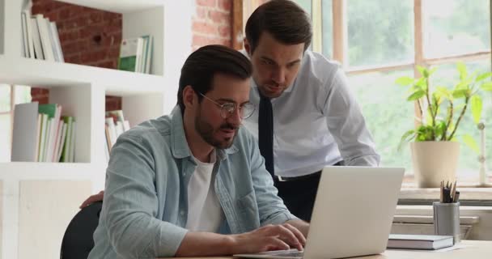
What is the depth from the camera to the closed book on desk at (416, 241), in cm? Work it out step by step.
Edges: (387, 241), (453, 243)
Actual size across the view ≈ 16.0 cm
Size in pixels = √((453 - 387)² + (243 - 241)²) = 66 px
Focal length ≈ 710 px
Depth = focal length × actual size / size in pixels = 710 × 16.0 / 66 = 172.1 cm
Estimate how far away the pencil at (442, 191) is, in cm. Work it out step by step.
Edges: (443, 180), (443, 203)
Actual size across the view ≈ 6.1 cm
Size in pixels = 203 - 180 = 23 px
Depth = focal length × actual size / size in pixels = 710 × 6.1 / 23 = 188.3 cm
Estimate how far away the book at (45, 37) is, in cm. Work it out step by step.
Edges: (38, 14), (50, 60)
Actual size across the view ≈ 25.0 cm
Size in pixels = √((50 - 38)² + (60 - 14)²) = 48 px
Depth = focal length × actual size / size in pixels = 710 × 25.0 / 48 = 369.8 cm
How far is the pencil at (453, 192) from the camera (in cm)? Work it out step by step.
Edges: (454, 180), (452, 201)
Actual size across the view ≈ 5.7 cm
Size in pixels = √((454 - 452)² + (201 - 180)²) = 21 px
Depth = focal length × actual size / size in pixels = 710 × 5.7 / 21 = 192.7 cm
